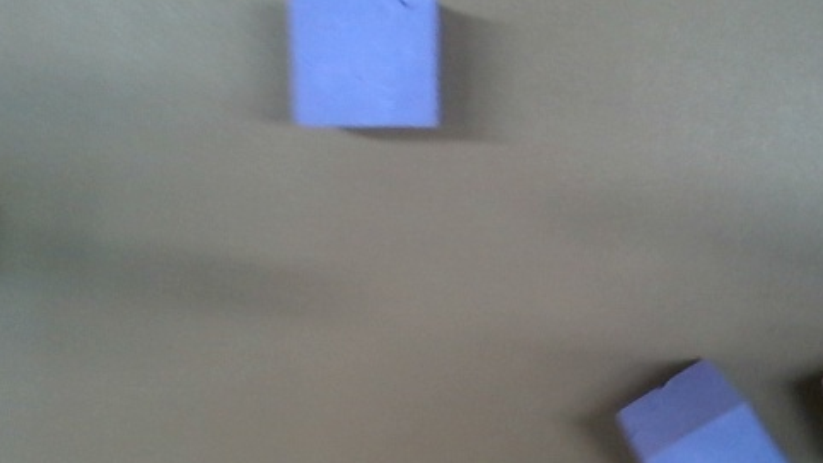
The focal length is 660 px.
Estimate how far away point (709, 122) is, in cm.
35.8
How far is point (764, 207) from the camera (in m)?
0.370
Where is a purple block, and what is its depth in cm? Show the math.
Pixel: (366, 40)
Endpoints: (291, 55), (437, 55)
Size in pixels = 437 − 291 = 146 px
Actual size ≈ 6.5 cm
Depth = focal length × actual size / size in pixels = 660 × 6.5 / 146 = 29.4 cm
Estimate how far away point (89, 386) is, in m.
0.391
